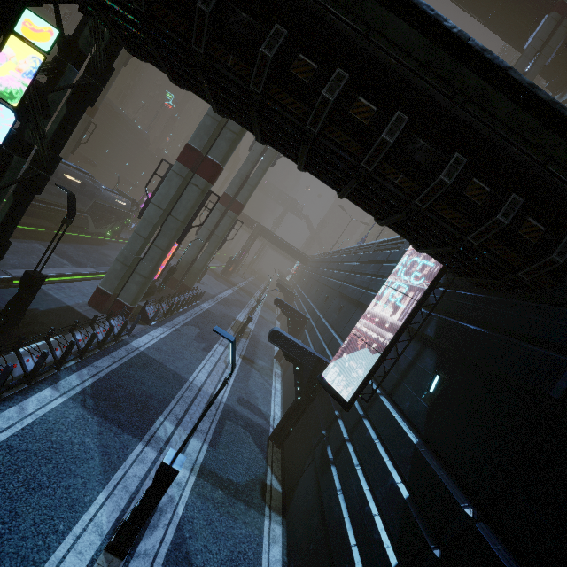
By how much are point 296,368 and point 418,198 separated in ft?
33.8

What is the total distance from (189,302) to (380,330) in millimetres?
17282

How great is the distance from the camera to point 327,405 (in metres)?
12.2

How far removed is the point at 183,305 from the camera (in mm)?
23281

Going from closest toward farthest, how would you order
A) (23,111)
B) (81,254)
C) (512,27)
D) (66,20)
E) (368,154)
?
(368,154) → (23,111) → (81,254) → (512,27) → (66,20)

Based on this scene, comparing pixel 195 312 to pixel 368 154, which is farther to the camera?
pixel 195 312

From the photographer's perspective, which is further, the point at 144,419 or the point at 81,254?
the point at 81,254

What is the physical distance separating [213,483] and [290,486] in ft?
11.0

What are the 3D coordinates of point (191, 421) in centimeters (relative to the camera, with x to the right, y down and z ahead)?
(-389, 584, 1202)

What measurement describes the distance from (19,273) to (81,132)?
17.0 meters

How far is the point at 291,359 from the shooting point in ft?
45.5

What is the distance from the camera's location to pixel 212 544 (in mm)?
8008

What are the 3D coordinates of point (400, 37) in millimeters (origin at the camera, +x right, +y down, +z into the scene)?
(2049, -4292, 4949)

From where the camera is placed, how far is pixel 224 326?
2598cm

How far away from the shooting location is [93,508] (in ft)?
23.3

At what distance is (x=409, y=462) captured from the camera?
21.7ft

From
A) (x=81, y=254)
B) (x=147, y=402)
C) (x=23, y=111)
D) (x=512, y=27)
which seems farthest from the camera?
(x=512, y=27)

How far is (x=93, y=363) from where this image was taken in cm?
1164

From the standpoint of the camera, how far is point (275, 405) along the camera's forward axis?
1800 centimetres

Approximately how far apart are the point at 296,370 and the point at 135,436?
23.4ft

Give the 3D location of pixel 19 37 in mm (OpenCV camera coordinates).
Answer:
(-5509, -5139, 5926)

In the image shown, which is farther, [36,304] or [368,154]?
[36,304]

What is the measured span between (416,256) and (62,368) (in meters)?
14.4
